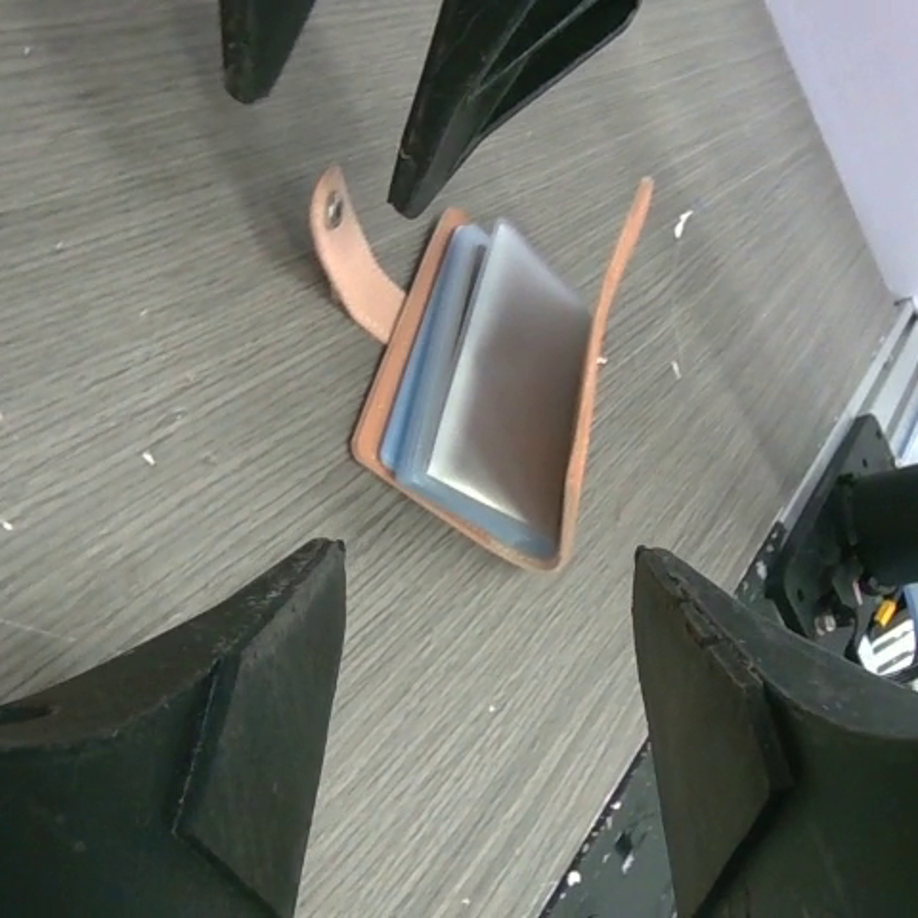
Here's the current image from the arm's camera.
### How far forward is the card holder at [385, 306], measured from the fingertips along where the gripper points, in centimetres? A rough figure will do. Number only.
12

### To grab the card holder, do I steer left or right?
left

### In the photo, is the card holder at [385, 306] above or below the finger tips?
above

